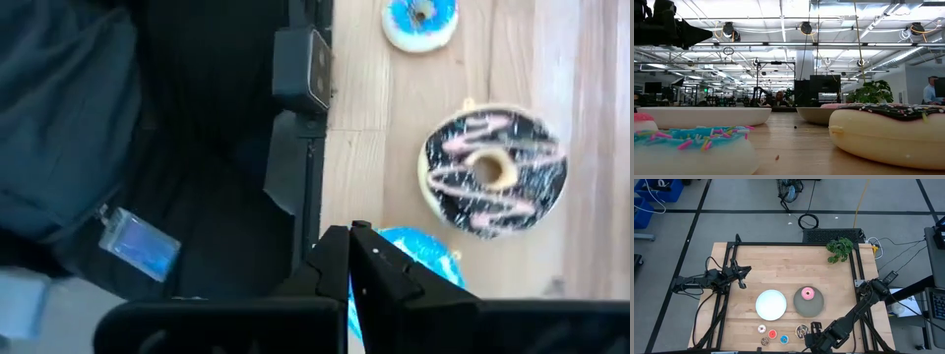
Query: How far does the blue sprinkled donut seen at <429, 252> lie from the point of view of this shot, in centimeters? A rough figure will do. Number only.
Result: 19
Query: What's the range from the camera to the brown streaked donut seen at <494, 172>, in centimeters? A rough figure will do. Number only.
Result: 19
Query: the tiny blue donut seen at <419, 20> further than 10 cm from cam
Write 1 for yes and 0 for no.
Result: 1
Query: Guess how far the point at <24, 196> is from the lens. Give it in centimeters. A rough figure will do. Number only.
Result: 38
